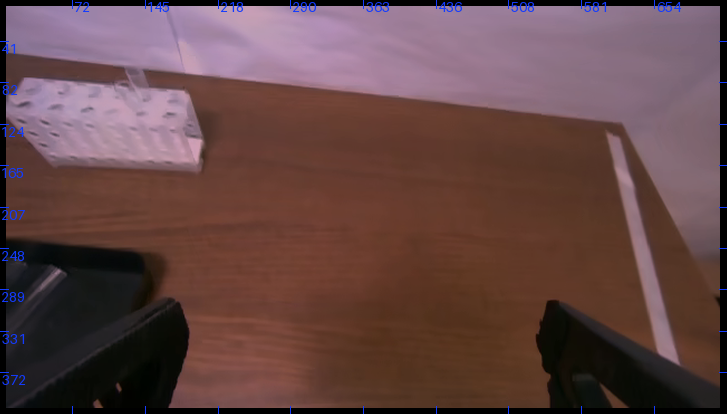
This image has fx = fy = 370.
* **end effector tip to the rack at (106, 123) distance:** 43.3 cm
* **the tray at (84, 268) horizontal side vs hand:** Left
